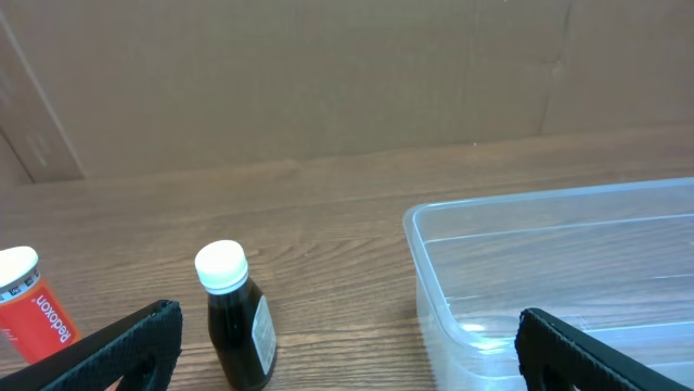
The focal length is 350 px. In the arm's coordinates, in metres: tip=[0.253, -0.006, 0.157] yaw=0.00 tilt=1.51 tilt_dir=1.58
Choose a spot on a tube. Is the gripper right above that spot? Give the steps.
Tube: at (31, 310)
Going straight down, the gripper lands: below the image
Gap right in the image ≈ -0.175 m
Gap up in the image ≈ 0.067 m
Image right, in the arm's axes = (cos(yaw), sin(yaw)) = (cos(0.00), sin(0.00)) = (1.000, 0.000)
Image up, in the arm's axes = (-sin(yaw), cos(yaw)) = (0.000, 1.000)
Move = gap right · image right + gap up · image up = -0.175 · (1.000, 0.000) + 0.067 · (0.000, 1.000) = (-0.175, 0.067) m
Goal = tip + move = (0.253, -0.006) + (-0.175, 0.067) = (0.078, 0.061) m
Distance to move = √((-0.175)² + 0.067²) = 0.187 m
Lined up (within 0.02 m)? 0.187 ≥ 0.02, so no
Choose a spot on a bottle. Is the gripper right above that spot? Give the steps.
Bottle: at (236, 327)
Going straight down, the gripper lands: below the image
Gap right in the image ≈ -0.077 m
Gap up in the image ≈ 0.087 m
Image right, in the arm's axes = (cos(yaw), sin(yaw)) = (cos(0.00), sin(0.00)) = (1.000, 0.000)
Image up, in the arm's axes = (-sin(yaw), cos(yaw)) = (0.000, 1.000)
Move = gap right · image right + gap up · image up = -0.077 · (1.000, 0.000) + 0.087 · (0.000, 1.000) = (-0.077, 0.087) m
Goal = tip + move = (0.253, -0.006) + (-0.077, 0.087) = (0.176, 0.081) m
Distance to move = √((-0.077)² + 0.087²) = 0.116 m
Lined up (within 0.02 m)? 0.116 ≥ 0.02, so no
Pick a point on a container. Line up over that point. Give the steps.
Container: at (434, 293)
Going straight down, the gripper lands: below the image
Gap right in the image ≈ 0.044 m
Gap up in the image ≈ 0.077 m
Image right, in the arm's axes = (cos(yaw), sin(yaw)) = (cos(0.00), sin(0.00)) = (1.000, 0.000)
Image up, in the arm's axes = (-sin(yaw), cos(yaw)) = (0.000, 1.000)
Move = gap right · image right + gap up · image up = 0.044 · (1.000, 0.000) + 0.077 · (0.000, 1.000) = (0.044, 0.077) m
Goal = tip + move = (0.253, -0.006) + (0.044, 0.077) = (0.297, 0.071) m
Distance to move = √(0.044² + 0.077²) = 0.089 m
Lined up before the move (within 0.02 m)? 0.089 ≥ 0.02, so no
